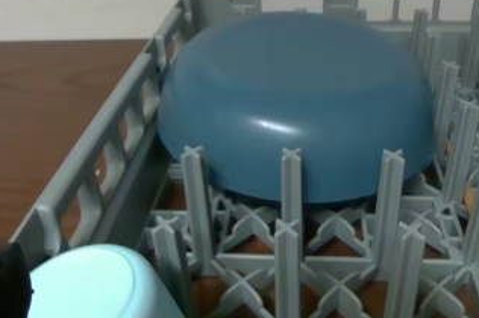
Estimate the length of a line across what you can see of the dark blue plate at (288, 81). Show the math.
Actual size: about 17.6 cm
Edges: (159, 107), (431, 107)
Apparent size = 431 - 159 = 272 px
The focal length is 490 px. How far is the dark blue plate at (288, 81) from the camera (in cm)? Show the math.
Depth = focal length * actual size / apparent size = 490 * 17.6 / 272 = 31.7 cm
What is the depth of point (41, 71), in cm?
55.1
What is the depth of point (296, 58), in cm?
32.8
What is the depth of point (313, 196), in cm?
28.2
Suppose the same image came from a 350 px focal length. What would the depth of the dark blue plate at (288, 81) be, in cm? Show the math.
Depth = focal length * actual size / apparent size = 350 * 17.6 / 272 = 22.6 cm
